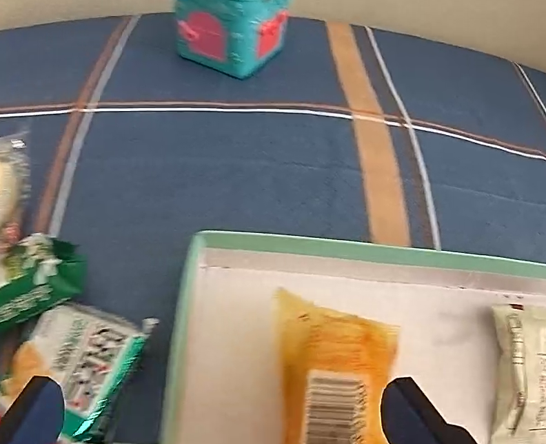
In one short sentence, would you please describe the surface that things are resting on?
Things are resting on a dark blue surface with brown, orange and white stripes.

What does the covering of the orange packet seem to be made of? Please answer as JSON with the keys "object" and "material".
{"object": "orange packet", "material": "plastic"}

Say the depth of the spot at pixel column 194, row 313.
20.9 centimetres

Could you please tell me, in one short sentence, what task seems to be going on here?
A gripper seems to be sorting small packaged items into or out of a container.

